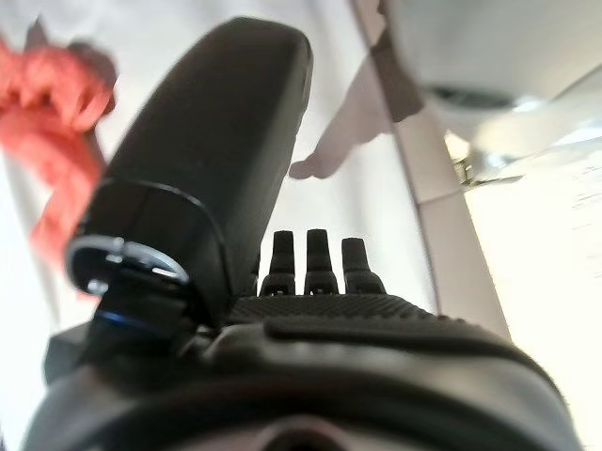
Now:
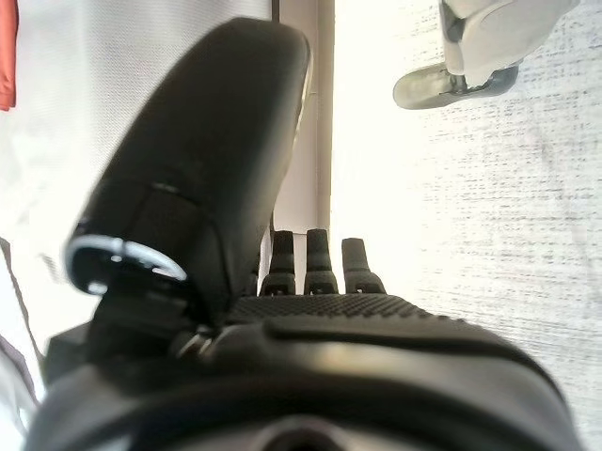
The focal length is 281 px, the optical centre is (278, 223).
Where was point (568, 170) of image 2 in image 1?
out of view
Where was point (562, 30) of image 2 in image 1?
out of view
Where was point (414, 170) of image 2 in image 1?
[569, 246]
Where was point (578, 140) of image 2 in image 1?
out of view
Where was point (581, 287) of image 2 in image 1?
out of view
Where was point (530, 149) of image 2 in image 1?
out of view
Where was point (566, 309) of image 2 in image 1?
out of view
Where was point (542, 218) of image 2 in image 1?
out of view
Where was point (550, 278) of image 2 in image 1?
out of view
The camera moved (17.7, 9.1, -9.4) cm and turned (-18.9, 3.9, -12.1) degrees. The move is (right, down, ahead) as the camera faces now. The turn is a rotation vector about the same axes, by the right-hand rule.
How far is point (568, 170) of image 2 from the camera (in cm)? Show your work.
Match in image 1: out of view, so can't triangulate
Estimated depth: about 50.0 cm
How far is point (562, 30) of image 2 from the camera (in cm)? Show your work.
Match in image 1: out of view, so can't triangulate
Estimated depth: about 46.3 cm
